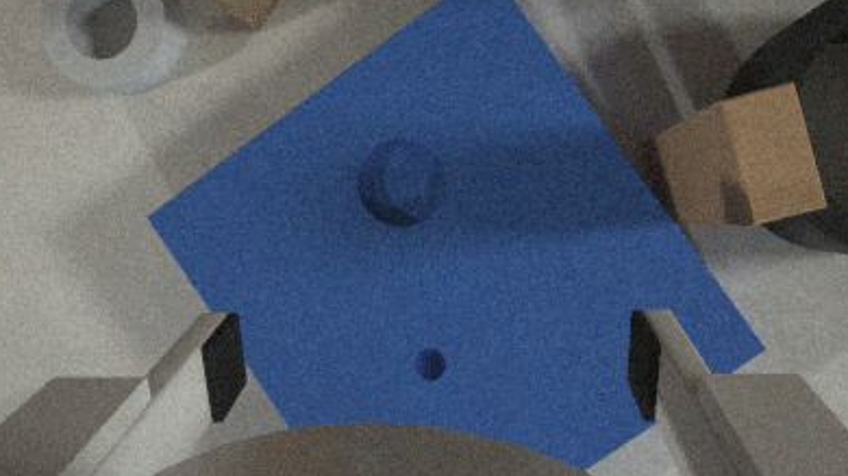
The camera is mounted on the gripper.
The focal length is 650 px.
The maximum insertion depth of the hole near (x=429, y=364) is 5 millimetres.
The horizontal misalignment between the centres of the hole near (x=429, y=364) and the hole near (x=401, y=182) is 72 millimetres.
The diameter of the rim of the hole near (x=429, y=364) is 13 millimetres.
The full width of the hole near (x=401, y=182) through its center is 35 millimetres.
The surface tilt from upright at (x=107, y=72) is 89°.
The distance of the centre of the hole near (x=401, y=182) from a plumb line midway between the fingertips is 50 millimetres.
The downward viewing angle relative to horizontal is 82°.
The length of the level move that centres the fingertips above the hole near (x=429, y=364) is 31 millimetres.
